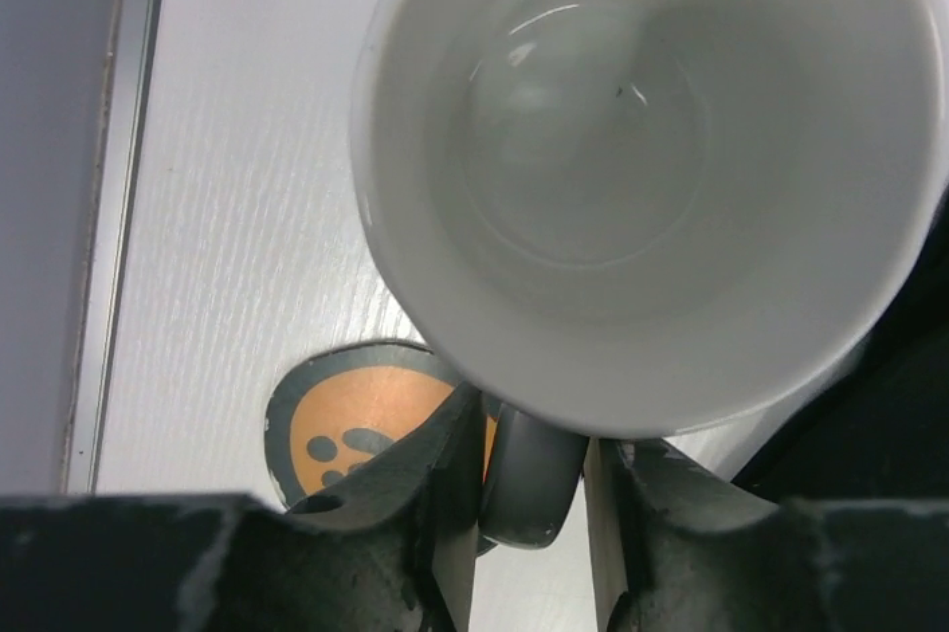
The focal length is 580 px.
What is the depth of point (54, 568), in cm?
3.1
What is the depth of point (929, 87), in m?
0.08
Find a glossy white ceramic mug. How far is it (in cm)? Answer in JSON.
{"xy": [646, 191], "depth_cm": 14.7}
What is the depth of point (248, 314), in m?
0.18
